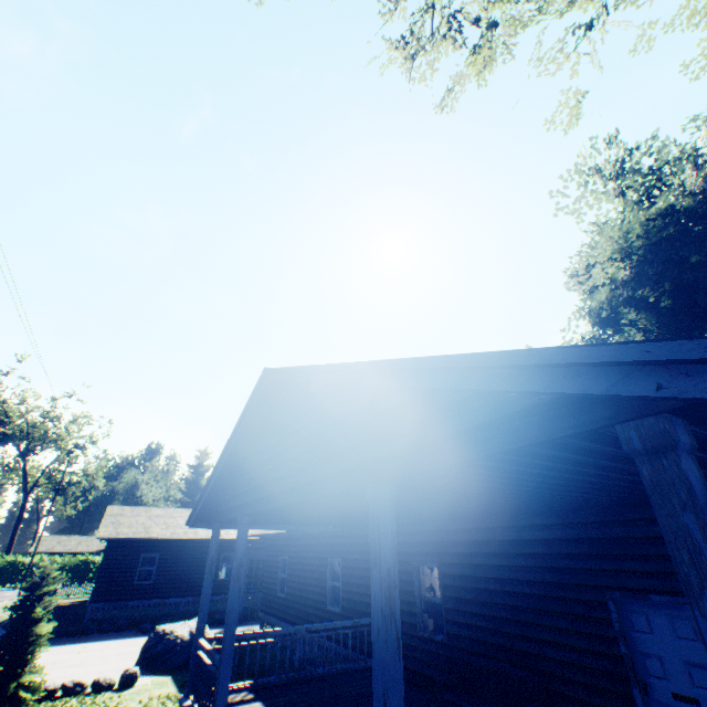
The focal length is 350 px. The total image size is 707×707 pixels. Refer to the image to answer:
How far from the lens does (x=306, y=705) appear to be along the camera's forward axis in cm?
741

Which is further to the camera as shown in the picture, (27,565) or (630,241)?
(27,565)

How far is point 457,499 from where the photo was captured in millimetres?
5016

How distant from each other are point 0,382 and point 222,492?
59.5 meters

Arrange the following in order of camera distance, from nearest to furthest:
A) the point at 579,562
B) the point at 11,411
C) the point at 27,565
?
the point at 579,562, the point at 27,565, the point at 11,411

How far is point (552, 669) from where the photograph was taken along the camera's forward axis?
6230 mm

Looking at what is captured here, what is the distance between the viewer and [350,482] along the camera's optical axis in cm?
410

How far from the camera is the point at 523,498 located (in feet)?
16.2

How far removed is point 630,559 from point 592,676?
2.01 m

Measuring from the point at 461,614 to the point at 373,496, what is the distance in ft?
21.9

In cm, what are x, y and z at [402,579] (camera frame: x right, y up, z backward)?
(137, -630, -986)

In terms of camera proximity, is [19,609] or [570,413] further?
[19,609]

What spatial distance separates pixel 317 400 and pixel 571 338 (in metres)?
24.6

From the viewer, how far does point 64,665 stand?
13398mm

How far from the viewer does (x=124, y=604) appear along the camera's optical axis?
2138 cm

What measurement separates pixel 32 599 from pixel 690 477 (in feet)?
45.2

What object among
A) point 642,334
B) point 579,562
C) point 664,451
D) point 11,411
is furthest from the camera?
point 11,411

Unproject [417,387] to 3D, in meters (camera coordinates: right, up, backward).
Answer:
(0.48, -0.26, -2.69)

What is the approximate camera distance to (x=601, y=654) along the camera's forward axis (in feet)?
18.7

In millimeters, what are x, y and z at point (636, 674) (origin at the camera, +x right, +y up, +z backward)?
(4299, -4869, -5363)

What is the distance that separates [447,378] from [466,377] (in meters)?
0.17

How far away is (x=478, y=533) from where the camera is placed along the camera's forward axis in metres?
8.16
